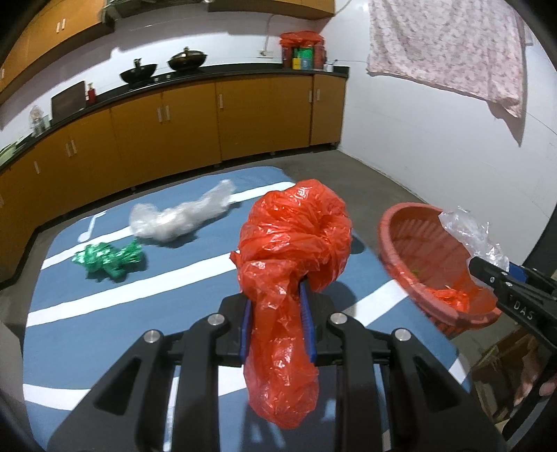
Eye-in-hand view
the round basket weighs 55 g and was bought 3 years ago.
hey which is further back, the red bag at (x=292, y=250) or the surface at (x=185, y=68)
The surface at (x=185, y=68)
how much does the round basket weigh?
the round basket weighs 55 g.
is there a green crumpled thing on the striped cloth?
yes, there's a green crumpled one lying on the left side of the cloth.
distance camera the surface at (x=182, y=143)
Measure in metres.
1.34 meters
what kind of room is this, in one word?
kitchen
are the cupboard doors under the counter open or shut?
they're shut
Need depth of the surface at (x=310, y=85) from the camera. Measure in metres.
1.46 meters
